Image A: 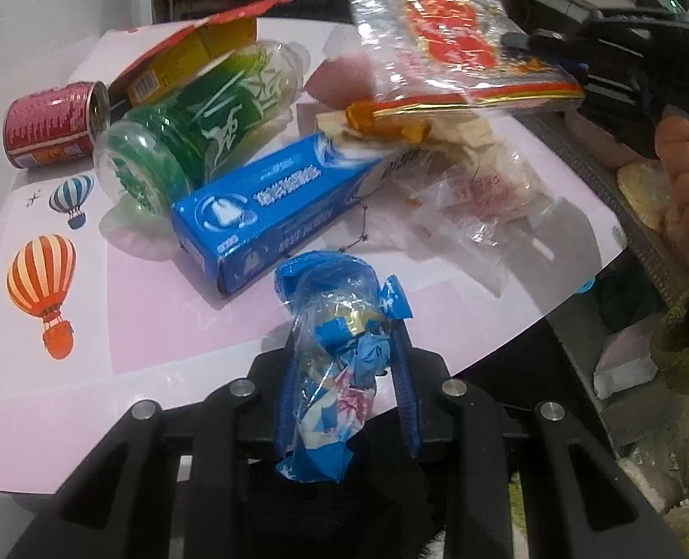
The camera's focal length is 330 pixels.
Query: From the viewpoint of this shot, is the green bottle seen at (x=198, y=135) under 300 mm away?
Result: Yes
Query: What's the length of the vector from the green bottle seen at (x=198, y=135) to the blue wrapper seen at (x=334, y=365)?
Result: 139 mm
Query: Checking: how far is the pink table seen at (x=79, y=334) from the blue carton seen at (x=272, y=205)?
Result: 130 mm
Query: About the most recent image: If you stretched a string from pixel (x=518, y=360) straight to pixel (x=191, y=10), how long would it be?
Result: 1780 mm
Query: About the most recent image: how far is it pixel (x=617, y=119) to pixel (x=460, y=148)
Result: 133 mm
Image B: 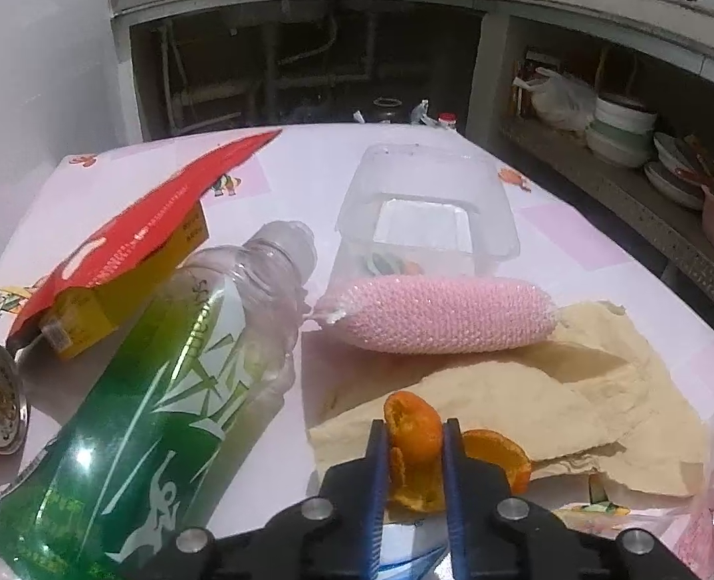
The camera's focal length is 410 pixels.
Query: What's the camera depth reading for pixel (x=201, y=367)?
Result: 140 mm
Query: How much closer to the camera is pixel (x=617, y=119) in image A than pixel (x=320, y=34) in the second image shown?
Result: 1052 mm
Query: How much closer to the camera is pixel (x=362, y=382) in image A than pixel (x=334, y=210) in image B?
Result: 240 mm
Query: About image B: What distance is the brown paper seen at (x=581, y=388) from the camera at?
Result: 157 mm
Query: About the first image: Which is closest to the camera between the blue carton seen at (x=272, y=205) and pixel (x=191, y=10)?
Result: The blue carton seen at (x=272, y=205)
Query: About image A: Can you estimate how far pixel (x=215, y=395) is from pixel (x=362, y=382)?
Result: 44 mm
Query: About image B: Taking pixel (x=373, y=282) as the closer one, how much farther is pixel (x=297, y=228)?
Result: 76 mm
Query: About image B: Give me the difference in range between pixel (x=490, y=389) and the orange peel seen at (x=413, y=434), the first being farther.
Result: 38 mm
